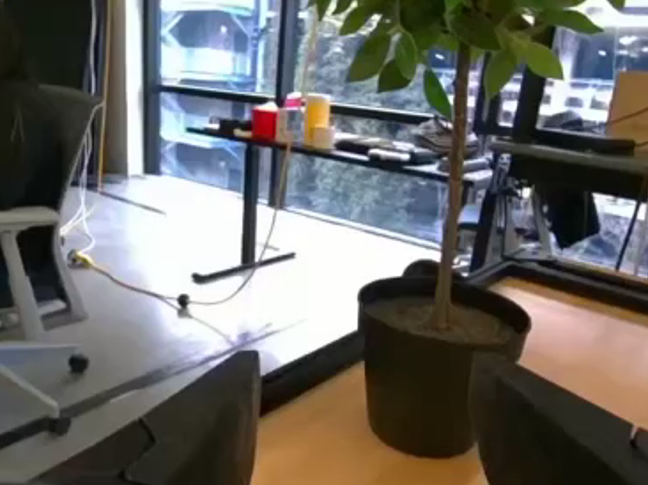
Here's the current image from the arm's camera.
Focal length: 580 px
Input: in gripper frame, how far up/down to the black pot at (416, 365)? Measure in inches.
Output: 4.7 in down.
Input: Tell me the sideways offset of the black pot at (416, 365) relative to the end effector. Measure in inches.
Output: 2.1 in right.
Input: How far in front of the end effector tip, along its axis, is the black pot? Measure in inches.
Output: About 8.6 in.
